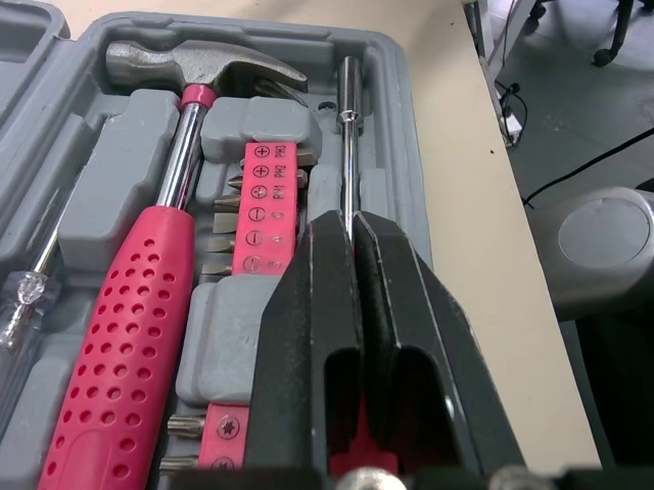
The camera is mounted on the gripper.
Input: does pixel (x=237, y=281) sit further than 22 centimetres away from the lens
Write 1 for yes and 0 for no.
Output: 0
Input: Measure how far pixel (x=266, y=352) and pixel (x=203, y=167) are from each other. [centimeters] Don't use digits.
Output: nine centimetres
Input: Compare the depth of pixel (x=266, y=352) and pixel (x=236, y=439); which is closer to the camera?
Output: pixel (x=266, y=352)
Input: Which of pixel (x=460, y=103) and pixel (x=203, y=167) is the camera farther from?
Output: pixel (x=460, y=103)
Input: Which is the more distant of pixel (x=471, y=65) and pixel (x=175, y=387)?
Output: pixel (x=471, y=65)
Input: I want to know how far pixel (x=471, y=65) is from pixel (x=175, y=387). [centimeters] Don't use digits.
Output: eighteen centimetres
